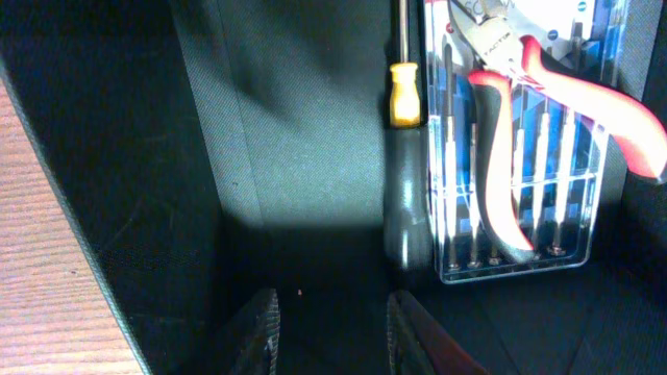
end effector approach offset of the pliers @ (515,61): 5.5cm.
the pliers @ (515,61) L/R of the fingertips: Right.
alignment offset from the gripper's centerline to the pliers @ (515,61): Right 6.4cm, up 6.0cm.
